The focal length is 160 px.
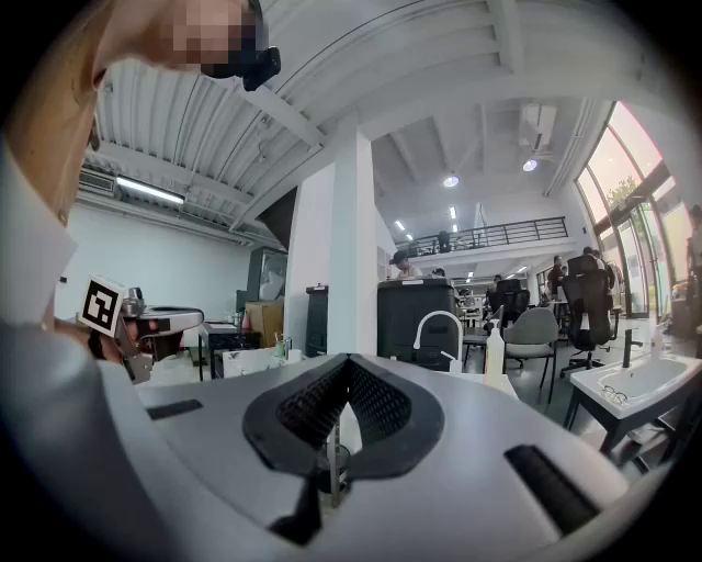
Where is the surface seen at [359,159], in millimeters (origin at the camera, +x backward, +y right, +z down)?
(-1055, 51, -845)

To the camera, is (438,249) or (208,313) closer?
(208,313)

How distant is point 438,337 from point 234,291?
421.4cm

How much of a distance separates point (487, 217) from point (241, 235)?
6.680m

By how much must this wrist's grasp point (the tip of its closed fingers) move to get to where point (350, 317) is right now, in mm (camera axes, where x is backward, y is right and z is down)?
(-779, -2, 166)

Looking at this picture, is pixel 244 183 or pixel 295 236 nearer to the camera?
pixel 295 236

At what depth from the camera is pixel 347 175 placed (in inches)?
41.76

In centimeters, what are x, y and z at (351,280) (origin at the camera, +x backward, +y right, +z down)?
(-91.5, -0.4, 1.8)

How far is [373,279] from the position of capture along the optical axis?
105.4cm

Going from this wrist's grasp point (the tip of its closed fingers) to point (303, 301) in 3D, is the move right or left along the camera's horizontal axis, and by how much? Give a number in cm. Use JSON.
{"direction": "left", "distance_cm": 51.4}

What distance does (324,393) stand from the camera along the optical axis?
79 mm

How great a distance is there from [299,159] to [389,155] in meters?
3.457

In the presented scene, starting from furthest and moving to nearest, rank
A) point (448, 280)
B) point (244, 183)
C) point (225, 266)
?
point (225, 266) → point (244, 183) → point (448, 280)

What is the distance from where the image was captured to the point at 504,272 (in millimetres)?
4354

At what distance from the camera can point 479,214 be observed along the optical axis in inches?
170.26

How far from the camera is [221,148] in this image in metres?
1.417

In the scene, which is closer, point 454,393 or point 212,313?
point 454,393

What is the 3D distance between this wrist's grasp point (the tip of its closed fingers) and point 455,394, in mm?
72

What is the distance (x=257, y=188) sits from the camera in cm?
224.6

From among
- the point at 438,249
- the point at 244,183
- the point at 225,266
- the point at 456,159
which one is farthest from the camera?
the point at 438,249

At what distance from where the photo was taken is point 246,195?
2.374 metres

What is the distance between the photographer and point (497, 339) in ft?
1.786

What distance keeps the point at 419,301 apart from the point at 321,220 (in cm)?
162.2

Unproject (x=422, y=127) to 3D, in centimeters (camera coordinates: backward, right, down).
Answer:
(-310.4, 173.9, -368.1)

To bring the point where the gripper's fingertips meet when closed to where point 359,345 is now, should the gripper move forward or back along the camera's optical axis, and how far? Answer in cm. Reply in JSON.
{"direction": "forward", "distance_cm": 74.8}

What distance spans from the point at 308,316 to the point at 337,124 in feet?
6.334

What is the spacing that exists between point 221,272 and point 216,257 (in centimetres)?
37.6
